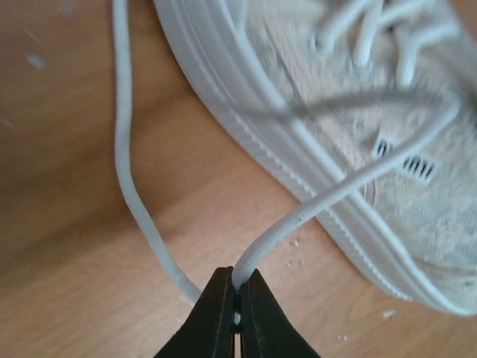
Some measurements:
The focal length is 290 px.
(1) Would nudging the shoe near (356,72) a little to the right in the camera's view make the gap between the shoe near (356,72) and the gripper smaller or larger?
Solution: Larger.
(2) Scanning this photo from top to bottom, which of the small printed tongue label near (418,167) or the shoe near (356,72) do you reach last?
Solution: The small printed tongue label.
(3) To centre the small printed tongue label near (418,167) in the photo, should the small printed tongue label near (418,167) be slid left or right, as seen from the camera?
Solution: Left.
